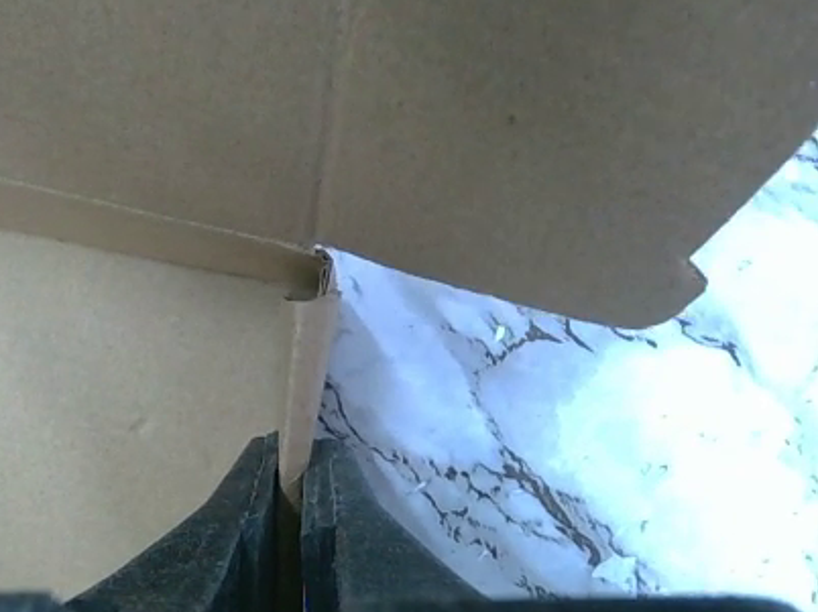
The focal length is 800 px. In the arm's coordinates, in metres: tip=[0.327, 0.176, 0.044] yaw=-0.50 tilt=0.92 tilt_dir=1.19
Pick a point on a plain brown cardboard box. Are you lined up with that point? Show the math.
Plain brown cardboard box: pixel (507, 80)
Going straight down, the gripper lands at: (320, 440)
Error right in the picture ≈ 0.037 m
Error up in the picture ≈ 0.054 m
Picture right, in the arm's axes = (cos(yaw), sin(yaw)) = (cos(-0.50), sin(-0.50)) = (0.878, -0.479)
Picture up, in the arm's axes = (-sin(yaw), cos(yaw)) = (0.479, 0.878)
Move = error right × picture right + error up × picture up = 0.037 × (0.878, -0.479) + 0.054 × (0.479, 0.878) = (0.058, 0.030) m
Goal = tip + move = (0.327, 0.176) + (0.058, 0.030) = (0.385, 0.206) m
Length of the move = √(0.058² + 0.030²) = 0.065 m
Lined up (within 0.02 m)? 0.065 ≥ 0.02, so no
